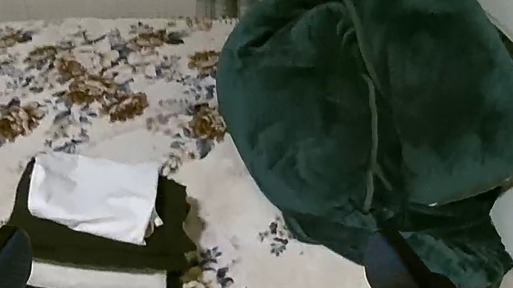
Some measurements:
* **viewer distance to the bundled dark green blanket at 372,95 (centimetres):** 85
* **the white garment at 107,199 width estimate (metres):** 0.20
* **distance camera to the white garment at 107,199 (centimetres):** 65
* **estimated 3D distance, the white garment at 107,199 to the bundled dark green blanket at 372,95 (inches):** 24
